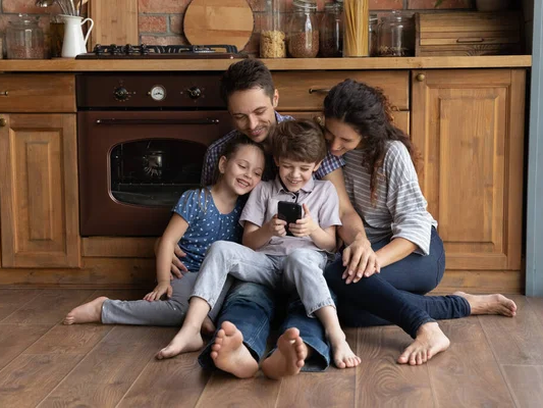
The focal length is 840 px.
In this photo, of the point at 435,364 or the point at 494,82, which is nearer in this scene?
the point at 435,364

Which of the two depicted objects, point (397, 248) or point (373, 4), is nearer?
point (397, 248)

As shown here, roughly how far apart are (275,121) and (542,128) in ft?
3.21

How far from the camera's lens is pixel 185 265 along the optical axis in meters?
2.85

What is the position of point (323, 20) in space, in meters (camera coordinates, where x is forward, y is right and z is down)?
(3.42, 0.21, -0.75)

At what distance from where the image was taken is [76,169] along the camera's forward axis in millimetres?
3149

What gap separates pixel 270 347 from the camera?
246cm

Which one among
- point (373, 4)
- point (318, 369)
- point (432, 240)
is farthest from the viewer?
point (373, 4)

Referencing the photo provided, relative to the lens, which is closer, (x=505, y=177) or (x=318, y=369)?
(x=318, y=369)

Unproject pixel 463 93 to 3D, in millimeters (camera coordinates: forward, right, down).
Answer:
(3012, 690, -398)

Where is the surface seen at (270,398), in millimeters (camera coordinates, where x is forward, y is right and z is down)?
(2025, -2, 469)

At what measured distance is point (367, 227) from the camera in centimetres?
278

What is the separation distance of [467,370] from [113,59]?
1.69 metres

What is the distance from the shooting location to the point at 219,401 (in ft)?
6.59

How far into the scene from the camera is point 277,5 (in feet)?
11.6

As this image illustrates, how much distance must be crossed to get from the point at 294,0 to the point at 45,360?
188 centimetres

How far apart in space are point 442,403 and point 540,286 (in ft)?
4.08

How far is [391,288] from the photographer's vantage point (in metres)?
2.44

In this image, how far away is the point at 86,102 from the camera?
10.2 feet

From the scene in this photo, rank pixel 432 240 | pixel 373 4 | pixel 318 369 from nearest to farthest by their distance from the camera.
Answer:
1. pixel 318 369
2. pixel 432 240
3. pixel 373 4

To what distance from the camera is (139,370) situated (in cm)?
223

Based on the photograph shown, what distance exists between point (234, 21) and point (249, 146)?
1.05 m

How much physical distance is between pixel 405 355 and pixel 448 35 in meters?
1.38
